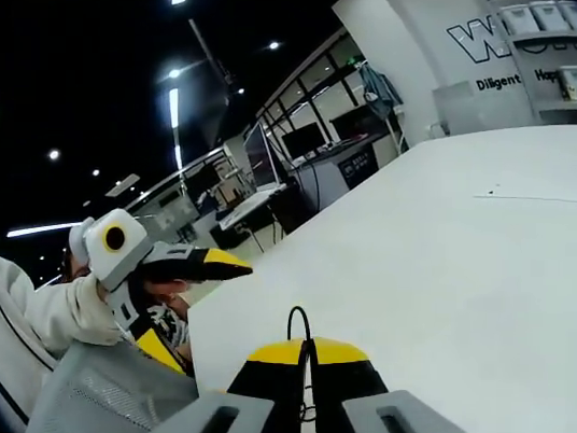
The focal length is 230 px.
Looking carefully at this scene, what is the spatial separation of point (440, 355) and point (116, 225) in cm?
33.3

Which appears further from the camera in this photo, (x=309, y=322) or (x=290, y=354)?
(x=309, y=322)

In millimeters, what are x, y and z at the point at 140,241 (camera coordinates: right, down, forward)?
(-158, 24, 206)

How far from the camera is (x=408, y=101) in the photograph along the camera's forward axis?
1974mm

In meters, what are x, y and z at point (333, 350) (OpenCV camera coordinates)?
(0.018, 0.056, 0.083)

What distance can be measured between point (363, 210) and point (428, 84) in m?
2.13

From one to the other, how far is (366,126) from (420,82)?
2.784ft

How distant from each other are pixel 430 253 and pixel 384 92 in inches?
89.89

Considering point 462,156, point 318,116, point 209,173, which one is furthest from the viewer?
point 318,116

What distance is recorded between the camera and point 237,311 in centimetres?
41.1

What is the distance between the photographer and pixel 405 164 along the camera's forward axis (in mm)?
732

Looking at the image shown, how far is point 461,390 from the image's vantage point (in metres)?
0.10

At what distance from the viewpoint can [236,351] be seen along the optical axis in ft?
0.98

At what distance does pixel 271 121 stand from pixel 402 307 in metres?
5.22

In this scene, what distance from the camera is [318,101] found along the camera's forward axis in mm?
3789

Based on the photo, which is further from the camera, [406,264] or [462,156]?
[462,156]

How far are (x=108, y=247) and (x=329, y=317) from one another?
0.28 meters

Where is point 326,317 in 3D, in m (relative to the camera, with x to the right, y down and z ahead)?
(0.051, 0.135, 0.283)

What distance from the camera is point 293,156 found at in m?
2.70

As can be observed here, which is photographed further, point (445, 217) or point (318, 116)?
point (318, 116)

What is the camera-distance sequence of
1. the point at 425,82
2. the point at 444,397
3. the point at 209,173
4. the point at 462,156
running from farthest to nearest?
the point at 209,173 > the point at 425,82 > the point at 462,156 > the point at 444,397

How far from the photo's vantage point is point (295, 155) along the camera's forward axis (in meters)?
2.70

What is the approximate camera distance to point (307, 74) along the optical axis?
3.58 meters
